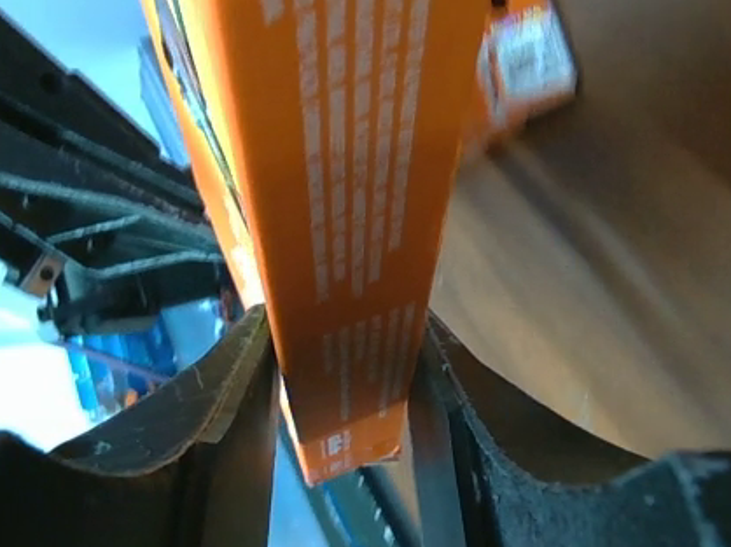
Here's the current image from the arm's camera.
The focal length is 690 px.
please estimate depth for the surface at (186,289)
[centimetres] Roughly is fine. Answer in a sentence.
The surface at (186,289) appears at a camera distance of 56cm.
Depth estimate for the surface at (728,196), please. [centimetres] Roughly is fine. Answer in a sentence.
In camera coordinates, the surface at (728,196) has a depth of 17cm.
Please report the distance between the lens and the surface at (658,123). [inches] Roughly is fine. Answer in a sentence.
Measured from the camera, the surface at (658,123) is 7in away.
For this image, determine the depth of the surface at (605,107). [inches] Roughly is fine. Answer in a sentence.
Measured from the camera, the surface at (605,107) is 8in away.
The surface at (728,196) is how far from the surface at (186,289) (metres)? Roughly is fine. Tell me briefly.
Straight-line distance, the surface at (186,289) to the surface at (728,196): 0.46m.
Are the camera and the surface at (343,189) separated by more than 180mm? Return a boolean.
False
